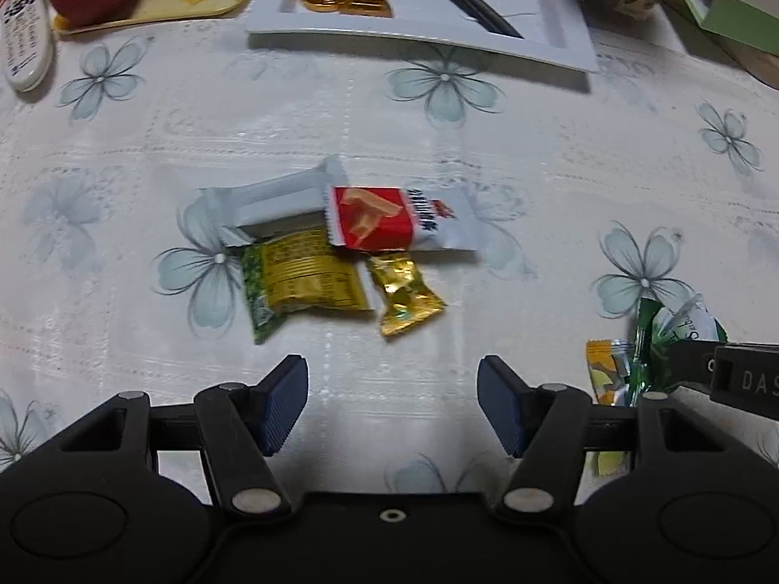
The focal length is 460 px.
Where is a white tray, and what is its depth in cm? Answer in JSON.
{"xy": [543, 12], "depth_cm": 31.7}
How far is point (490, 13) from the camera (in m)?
0.30
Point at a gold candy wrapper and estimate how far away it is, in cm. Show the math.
Location: (412, 302)
Edges: (401, 253), (414, 324)
Size in the image = √((414 - 401)² + (324 - 253)²) = 72 px
True size ≈ 3.6 cm
Depth = focal length × true size / size in the image = 460 × 3.6 / 72 = 23.0 cm
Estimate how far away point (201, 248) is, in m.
0.24
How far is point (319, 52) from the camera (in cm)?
28.7
